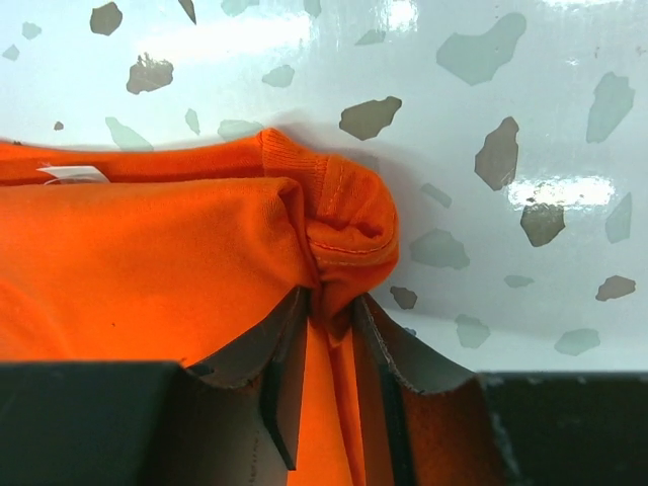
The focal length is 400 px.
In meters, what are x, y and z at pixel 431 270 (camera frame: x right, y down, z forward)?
(0.035, 0.008, 0.139)

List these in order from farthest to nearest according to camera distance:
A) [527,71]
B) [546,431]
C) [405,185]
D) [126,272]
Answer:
[126,272], [405,185], [527,71], [546,431]

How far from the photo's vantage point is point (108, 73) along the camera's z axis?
0.14 metres

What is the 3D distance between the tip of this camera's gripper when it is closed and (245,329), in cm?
3.4

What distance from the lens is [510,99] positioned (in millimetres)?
108

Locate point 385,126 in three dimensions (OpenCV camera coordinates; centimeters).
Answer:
(1.6, -3.7, 12.1)

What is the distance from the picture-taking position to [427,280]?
14.1cm

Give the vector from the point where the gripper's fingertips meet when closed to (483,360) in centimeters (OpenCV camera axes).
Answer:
(5.9, 2.5, 0.1)

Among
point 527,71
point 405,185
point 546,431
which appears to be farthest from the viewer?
point 405,185

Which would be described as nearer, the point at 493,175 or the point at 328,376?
the point at 493,175

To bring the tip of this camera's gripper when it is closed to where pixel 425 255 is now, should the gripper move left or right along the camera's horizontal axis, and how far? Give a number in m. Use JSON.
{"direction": "right", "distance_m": 0.034}

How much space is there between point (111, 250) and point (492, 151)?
0.444ft

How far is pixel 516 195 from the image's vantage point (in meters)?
0.12

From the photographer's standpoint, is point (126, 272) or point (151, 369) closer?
point (151, 369)

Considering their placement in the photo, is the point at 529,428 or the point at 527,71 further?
the point at 527,71

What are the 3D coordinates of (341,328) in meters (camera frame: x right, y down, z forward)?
(0.004, 0.029, 0.146)

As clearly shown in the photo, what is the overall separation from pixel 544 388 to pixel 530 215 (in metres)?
0.10

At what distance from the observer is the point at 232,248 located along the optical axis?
13.6cm

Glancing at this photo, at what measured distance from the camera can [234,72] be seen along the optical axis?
0.13 metres

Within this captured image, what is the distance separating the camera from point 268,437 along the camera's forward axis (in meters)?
0.07

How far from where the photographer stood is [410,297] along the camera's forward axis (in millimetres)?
146

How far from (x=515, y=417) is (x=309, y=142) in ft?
0.37

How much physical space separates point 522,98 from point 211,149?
0.10m

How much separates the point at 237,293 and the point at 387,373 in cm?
8.6

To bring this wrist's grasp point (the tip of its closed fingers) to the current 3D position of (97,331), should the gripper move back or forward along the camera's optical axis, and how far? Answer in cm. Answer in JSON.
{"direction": "forward", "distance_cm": 2.2}

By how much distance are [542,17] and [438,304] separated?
91 millimetres

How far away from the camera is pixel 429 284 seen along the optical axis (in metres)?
0.14
